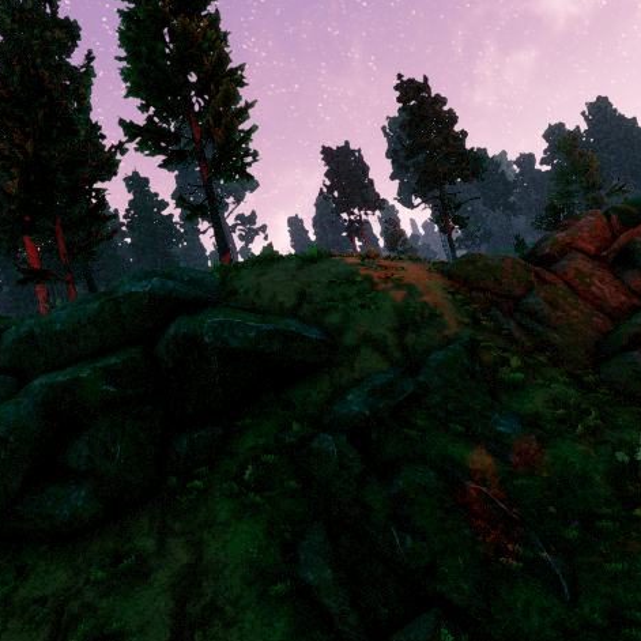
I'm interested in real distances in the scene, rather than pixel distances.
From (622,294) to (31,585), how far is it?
14.4 meters

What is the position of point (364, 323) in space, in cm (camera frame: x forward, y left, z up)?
(979, -98, -4)

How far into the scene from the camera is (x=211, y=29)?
53.5 ft

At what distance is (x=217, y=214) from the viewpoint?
1648cm

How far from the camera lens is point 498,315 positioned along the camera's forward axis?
10.7 metres

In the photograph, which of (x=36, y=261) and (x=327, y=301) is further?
(x=36, y=261)

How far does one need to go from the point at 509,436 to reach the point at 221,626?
544 cm

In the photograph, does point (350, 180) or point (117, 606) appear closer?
point (117, 606)

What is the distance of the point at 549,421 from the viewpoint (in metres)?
8.23

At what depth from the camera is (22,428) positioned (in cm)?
799

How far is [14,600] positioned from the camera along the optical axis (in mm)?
7480

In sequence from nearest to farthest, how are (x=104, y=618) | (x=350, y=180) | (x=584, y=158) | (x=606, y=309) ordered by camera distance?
(x=104, y=618)
(x=606, y=309)
(x=584, y=158)
(x=350, y=180)

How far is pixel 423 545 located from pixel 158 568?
163 inches

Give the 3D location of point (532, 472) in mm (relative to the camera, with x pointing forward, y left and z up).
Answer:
(7385, -3528, -2513)

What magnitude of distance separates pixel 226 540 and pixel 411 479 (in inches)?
121

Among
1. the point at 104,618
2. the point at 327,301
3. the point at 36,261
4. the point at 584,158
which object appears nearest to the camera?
the point at 104,618

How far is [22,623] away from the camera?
23.5 ft

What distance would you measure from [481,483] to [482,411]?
135 cm

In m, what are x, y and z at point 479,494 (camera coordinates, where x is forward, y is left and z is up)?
(7.01, -2.51, -2.73)

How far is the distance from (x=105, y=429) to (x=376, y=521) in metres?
4.91

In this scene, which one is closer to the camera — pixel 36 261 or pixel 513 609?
pixel 513 609

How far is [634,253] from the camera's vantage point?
11.9 meters

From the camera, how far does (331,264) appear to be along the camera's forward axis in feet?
40.5
